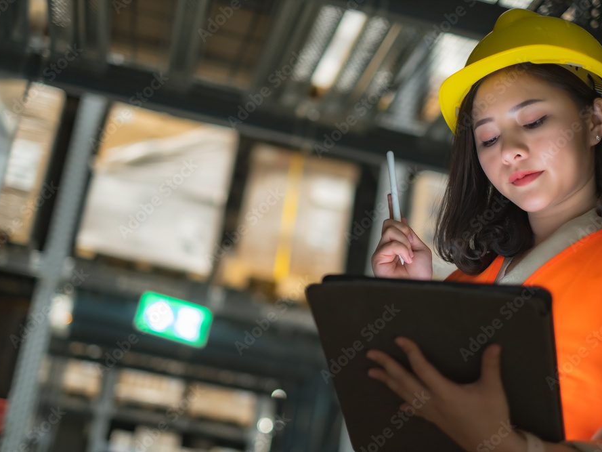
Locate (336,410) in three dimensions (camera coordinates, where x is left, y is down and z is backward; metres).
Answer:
(-0.45, 2.33, -8.17)

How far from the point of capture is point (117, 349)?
884 centimetres

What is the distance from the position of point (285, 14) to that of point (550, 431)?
2339 mm

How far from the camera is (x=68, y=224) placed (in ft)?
19.9

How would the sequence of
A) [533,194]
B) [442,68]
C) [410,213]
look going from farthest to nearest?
1. [410,213]
2. [442,68]
3. [533,194]

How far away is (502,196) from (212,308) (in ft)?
19.6

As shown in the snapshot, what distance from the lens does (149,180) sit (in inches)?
285

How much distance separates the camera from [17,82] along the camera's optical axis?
259 cm

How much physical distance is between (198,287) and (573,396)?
6.42 meters

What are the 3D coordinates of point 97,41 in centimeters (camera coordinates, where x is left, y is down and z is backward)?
(95, -87, -305)

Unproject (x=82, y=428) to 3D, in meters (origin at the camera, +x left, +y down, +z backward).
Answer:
(3.81, 3.52, -11.28)

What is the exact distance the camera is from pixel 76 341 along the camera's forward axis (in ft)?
28.5

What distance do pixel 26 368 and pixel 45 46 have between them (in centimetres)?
311

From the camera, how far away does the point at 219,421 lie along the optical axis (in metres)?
11.3

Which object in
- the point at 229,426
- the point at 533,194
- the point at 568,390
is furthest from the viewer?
the point at 229,426

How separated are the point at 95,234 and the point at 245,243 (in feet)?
5.56

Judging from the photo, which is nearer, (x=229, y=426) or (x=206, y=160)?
(x=206, y=160)

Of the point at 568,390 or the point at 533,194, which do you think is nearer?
the point at 568,390

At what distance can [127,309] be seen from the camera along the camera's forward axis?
25.7 ft

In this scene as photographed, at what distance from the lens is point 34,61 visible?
2.97 m

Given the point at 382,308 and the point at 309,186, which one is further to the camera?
the point at 309,186

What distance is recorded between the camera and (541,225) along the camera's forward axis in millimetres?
1566

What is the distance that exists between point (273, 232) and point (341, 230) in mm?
869
